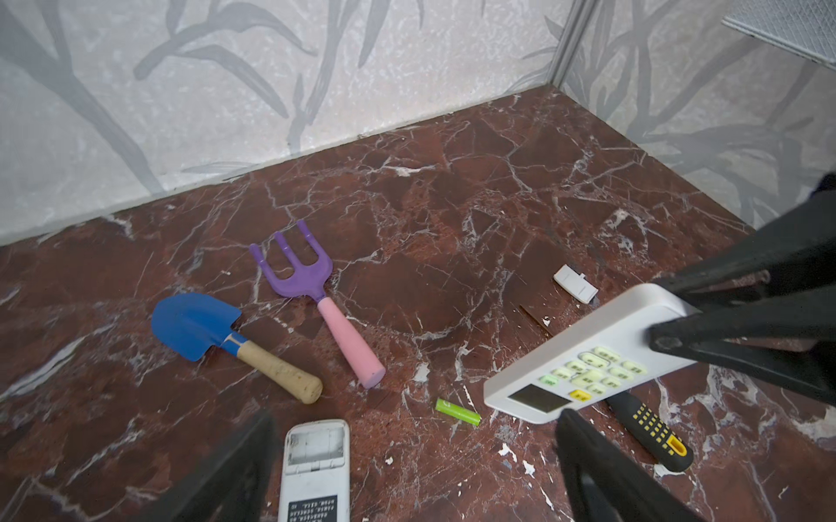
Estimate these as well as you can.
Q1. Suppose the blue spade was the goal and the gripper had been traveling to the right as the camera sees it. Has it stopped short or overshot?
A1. overshot

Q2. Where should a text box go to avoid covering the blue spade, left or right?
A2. right

